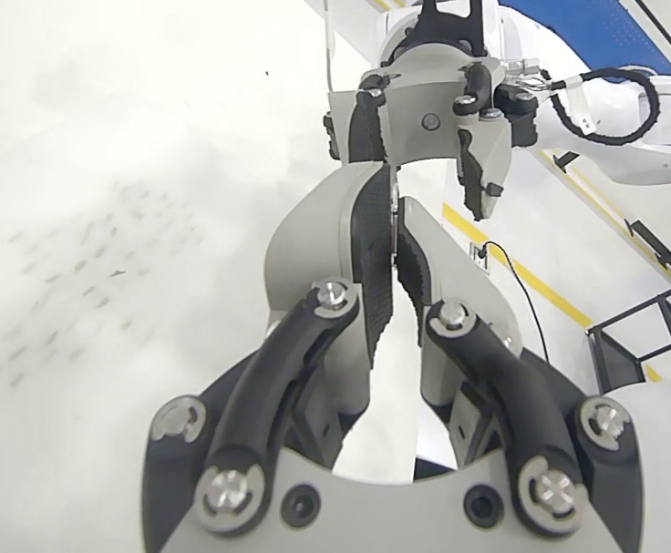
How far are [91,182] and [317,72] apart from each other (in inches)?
13.39

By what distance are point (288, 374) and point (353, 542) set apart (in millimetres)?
30

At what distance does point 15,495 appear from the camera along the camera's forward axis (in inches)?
8.26

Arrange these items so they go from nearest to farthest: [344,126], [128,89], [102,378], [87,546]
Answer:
[344,126]
[87,546]
[102,378]
[128,89]

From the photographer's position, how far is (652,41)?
253.1cm

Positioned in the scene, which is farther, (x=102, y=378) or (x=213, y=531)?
(x=102, y=378)

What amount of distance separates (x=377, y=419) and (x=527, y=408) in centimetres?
29.5

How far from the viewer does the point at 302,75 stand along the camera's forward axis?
0.505 meters

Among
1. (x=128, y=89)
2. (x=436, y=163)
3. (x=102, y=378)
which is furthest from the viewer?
(x=436, y=163)

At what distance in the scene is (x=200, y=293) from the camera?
30.1 cm

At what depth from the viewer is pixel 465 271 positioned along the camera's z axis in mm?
102

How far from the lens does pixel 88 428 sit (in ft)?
0.773

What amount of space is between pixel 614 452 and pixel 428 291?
0.151 ft

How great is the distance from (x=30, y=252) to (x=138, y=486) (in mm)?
134

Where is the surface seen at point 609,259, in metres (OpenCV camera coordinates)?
(2.146, -0.109, 3.164)

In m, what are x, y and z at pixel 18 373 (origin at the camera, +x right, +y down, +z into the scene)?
(-0.148, 0.045, 0.228)

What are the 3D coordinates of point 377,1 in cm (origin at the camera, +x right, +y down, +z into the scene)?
(28.8, -202.9, 294.6)

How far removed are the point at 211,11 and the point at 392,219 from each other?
1.495 feet

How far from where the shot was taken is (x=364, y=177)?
114 mm

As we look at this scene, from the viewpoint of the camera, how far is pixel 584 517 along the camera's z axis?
5.8 cm

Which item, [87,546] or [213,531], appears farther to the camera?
[87,546]

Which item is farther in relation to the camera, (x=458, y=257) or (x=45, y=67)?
(x=45, y=67)

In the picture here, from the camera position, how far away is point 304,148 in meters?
0.440
